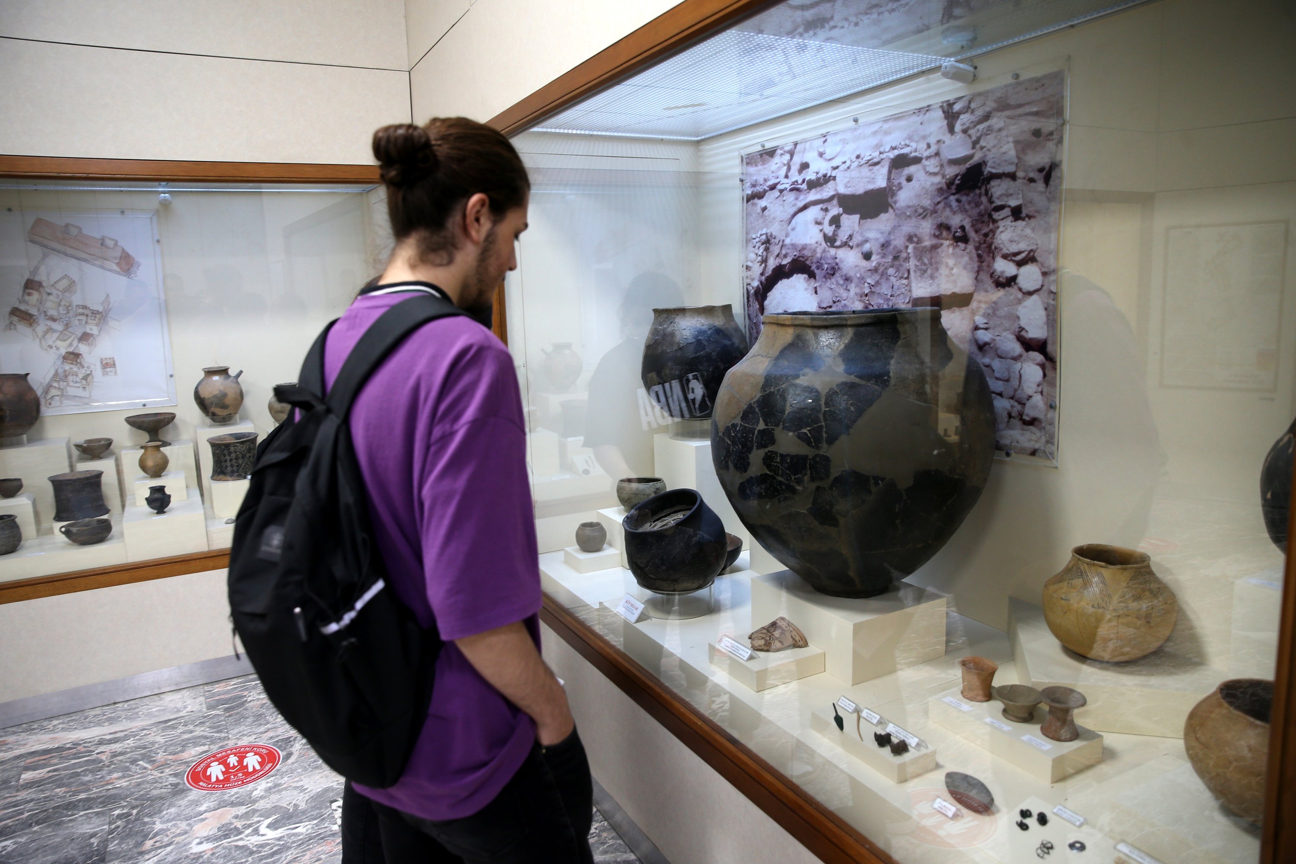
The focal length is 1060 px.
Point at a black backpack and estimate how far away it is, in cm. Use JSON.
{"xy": [331, 574], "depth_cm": 113.7}
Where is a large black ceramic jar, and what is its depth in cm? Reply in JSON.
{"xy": [854, 443], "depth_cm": 154.6}
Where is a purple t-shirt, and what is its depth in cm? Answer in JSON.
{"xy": [449, 536], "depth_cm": 112.8}
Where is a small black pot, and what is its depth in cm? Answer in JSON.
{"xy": [674, 541], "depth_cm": 205.1}
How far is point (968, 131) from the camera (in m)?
1.394
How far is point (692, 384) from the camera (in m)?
2.175
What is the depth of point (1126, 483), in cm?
127.5
